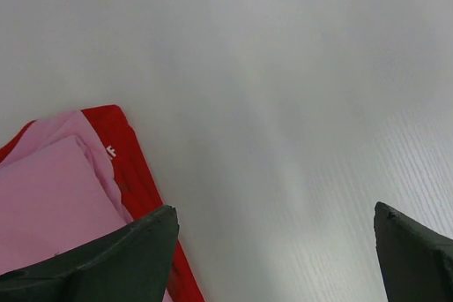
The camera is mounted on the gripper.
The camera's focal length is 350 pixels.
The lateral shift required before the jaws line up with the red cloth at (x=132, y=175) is 11.3 cm to the left.
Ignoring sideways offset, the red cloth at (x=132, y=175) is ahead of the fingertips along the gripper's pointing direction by 9.1 cm.
